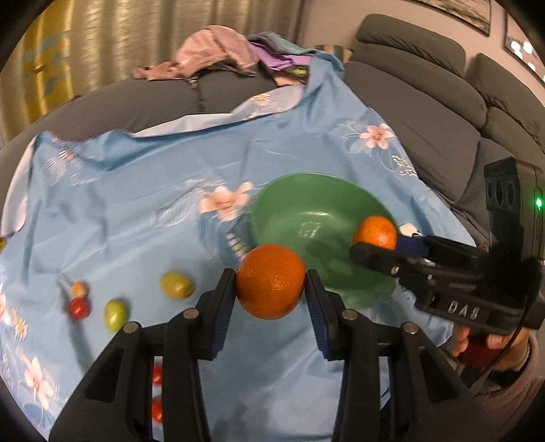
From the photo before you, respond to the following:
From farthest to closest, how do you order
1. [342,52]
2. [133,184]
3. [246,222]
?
1. [342,52]
2. [133,184]
3. [246,222]

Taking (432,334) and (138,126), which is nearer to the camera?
(432,334)

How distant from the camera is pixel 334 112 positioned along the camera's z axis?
2.095 ft

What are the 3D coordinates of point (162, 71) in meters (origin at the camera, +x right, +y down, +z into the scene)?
(-0.320, -0.434, 0.421)

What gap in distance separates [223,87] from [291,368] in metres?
0.67

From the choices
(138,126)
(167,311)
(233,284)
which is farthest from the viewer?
(138,126)

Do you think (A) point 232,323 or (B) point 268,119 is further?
(B) point 268,119

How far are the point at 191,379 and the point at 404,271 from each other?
0.418 feet

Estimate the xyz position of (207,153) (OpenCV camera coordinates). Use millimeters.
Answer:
(-153, -160, 453)

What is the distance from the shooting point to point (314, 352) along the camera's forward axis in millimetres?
189

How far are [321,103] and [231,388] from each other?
773 millimetres

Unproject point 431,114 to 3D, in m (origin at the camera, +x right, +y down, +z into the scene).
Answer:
(0.611, -0.418, 0.549)

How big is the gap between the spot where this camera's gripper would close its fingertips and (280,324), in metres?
0.12

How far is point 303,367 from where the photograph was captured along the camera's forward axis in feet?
0.60

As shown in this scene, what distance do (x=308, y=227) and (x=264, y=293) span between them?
243 mm

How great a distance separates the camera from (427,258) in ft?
0.48

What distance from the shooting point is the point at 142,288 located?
0.759 ft

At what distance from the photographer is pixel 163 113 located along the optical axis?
0.44 meters

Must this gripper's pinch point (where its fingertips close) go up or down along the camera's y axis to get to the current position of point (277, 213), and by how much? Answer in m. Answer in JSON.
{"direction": "up", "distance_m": 0.049}

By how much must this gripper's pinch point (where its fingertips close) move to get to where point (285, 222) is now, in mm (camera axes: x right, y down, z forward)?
(19, -35, 195)

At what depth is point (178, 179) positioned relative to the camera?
386 millimetres

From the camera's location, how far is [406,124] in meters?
0.57

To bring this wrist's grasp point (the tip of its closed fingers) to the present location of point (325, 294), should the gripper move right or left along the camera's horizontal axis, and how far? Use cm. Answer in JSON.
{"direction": "right", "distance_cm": 2.4}

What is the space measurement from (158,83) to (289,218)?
513 millimetres

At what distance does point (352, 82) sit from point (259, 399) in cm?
94.0

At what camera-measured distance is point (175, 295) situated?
0.22 m
